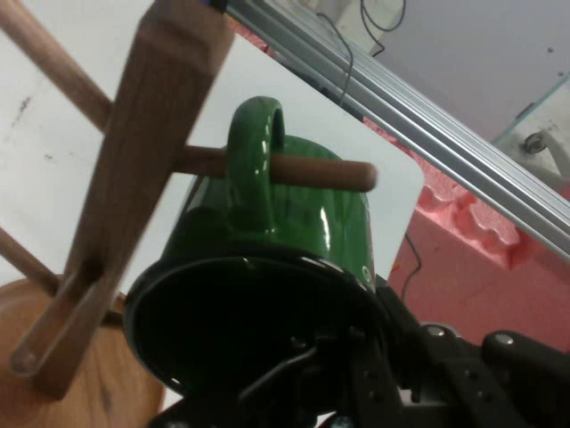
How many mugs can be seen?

There is one mug.

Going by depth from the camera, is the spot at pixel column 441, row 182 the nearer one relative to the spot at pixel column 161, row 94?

Nope

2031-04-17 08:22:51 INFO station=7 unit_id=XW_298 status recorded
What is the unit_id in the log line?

XW_298

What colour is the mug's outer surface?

The mug is green on the outside.

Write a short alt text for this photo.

A mug hangs by its handle from a wooden peg on a stand, seen from a camera close by.

